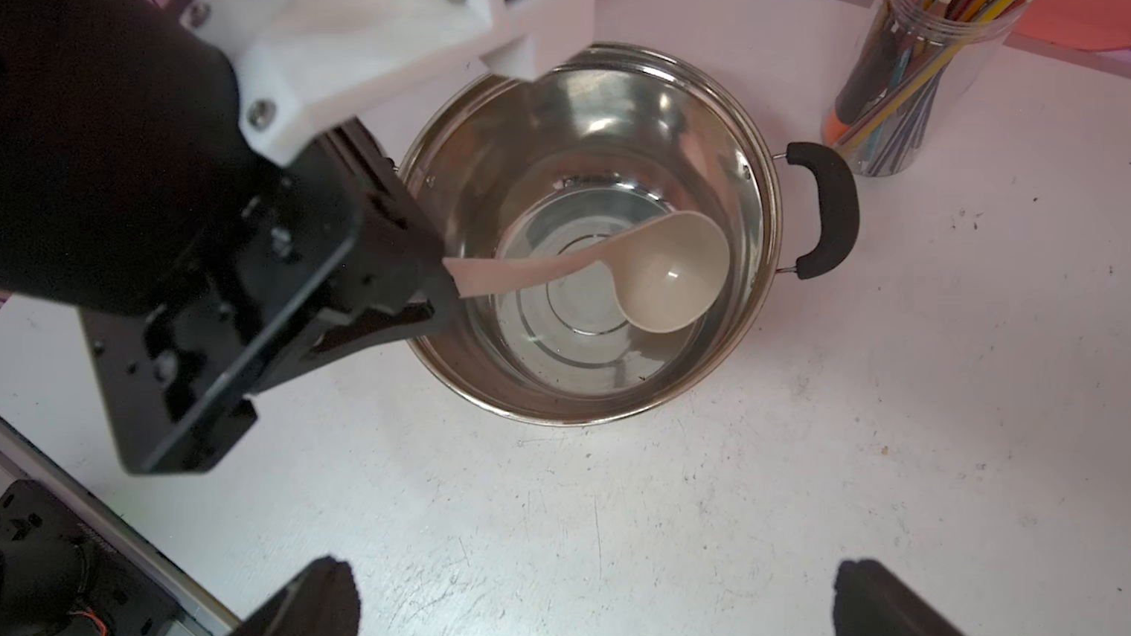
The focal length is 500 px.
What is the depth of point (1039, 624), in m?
0.33
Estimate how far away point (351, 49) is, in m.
0.10
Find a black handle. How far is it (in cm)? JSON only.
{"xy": [829, 208], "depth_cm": 30.5}
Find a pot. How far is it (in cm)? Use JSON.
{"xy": [685, 106], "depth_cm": 36.6}
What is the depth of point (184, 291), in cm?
10.2
